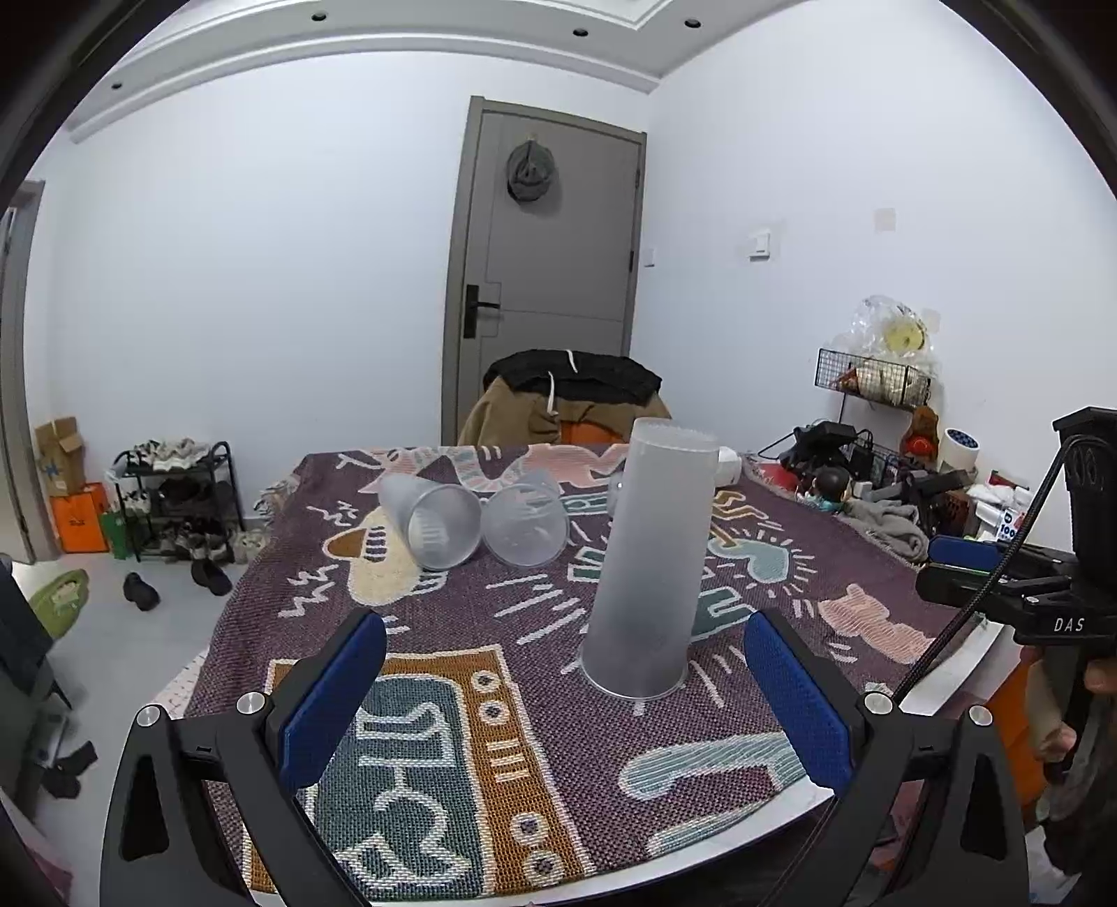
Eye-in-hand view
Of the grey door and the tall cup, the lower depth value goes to the tall cup.
